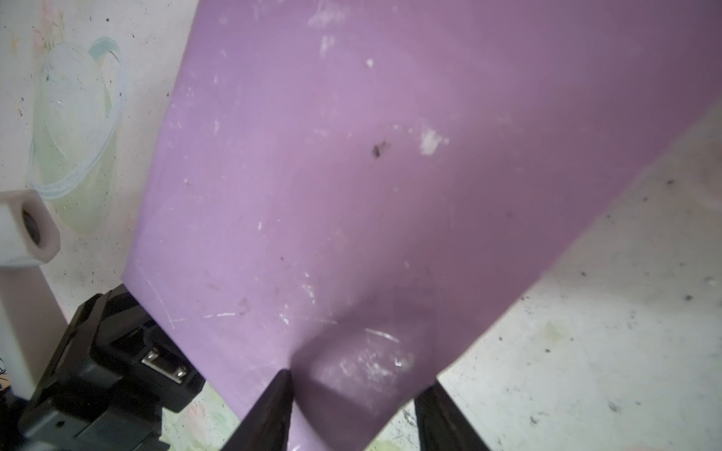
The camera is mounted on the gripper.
Judging from the image, how far is the spot at pixel 231,44 from the spot at pixel 170,170, in inches? Reply in plain English.
Answer: Roughly 2.1 inches in a straight line.
Is the gap between the camera and the spot at pixel 231,44 smaller than 8.3 inches?
Answer: Yes.
Between the spot at pixel 255,93 and the spot at pixel 377,185, what's the distance, in inches? Reply in plain English.
Answer: Straight line: 2.0 inches.
Is the separation between the spot at pixel 306,197 and the camera under 1.7 inches?
Answer: No.
Tell me how far into the scene the spot at pixel 353,130 sits, measured from the camera. Answer in inches. Reply in plain English.
Answer: Roughly 2.8 inches.
The spot at pixel 592,232 farther than the spot at pixel 377,185 by, in inches? Reply in plain English.
Answer: By about 1.6 inches.
Camera-to-spot at pixel 255,93 range, in inches? Reply in plain English.
Answer: It's 3.2 inches away.
